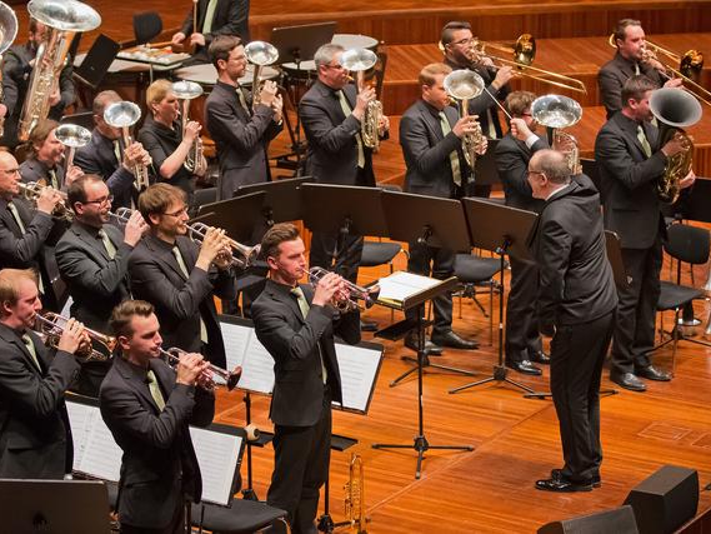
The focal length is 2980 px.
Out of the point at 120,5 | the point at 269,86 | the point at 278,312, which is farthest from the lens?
the point at 120,5

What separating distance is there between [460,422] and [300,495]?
321 centimetres

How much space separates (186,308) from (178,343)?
0.39 m

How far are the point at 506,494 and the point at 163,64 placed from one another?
6890 millimetres

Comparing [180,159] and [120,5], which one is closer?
[180,159]

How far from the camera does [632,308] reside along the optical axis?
15.4m

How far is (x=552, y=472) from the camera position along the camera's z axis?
13198mm

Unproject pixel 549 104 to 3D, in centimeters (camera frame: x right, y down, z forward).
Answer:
(99, -83, 1515)

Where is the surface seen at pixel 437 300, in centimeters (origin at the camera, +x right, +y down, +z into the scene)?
(45, 18, 1625)

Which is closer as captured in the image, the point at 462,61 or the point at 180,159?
the point at 180,159

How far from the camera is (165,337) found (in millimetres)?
12098

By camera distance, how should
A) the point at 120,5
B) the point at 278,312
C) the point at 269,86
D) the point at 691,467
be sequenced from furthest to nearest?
1. the point at 120,5
2. the point at 269,86
3. the point at 691,467
4. the point at 278,312

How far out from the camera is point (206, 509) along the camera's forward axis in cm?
1079

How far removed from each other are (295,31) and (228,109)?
11.7 feet

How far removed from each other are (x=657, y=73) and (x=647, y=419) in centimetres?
380

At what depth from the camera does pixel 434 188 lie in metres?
16.0

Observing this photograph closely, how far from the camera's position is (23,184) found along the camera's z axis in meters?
13.5

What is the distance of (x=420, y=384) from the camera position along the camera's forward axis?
44.0 feet

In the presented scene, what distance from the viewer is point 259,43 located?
16.9m

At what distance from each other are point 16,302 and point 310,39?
9389 mm

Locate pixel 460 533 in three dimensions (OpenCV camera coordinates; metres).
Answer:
(0.43, 1.09, 12.22)

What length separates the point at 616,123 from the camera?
15094mm
